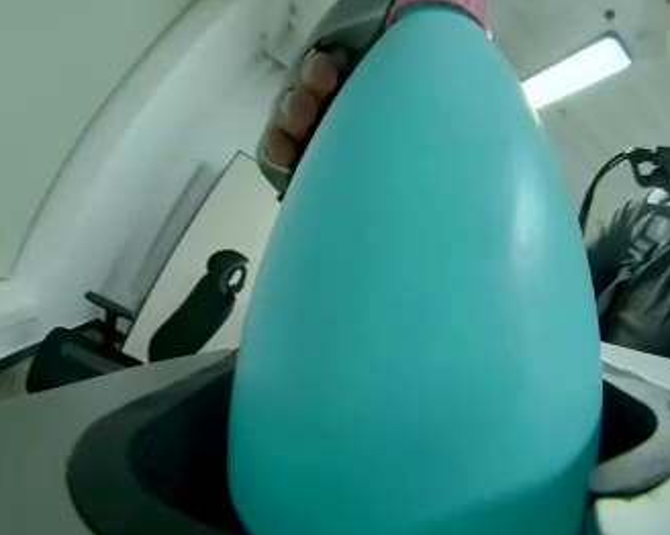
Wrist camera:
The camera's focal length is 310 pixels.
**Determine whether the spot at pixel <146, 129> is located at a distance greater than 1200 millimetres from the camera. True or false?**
true

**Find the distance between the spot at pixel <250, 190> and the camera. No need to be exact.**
roughly 229 centimetres

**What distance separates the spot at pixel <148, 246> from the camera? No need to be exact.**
roughly 242 centimetres

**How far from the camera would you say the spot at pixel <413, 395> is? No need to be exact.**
roughly 6 centimetres

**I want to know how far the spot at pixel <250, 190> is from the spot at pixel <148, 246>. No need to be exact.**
roughly 98 centimetres

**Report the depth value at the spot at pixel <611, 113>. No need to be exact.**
roughly 133 centimetres

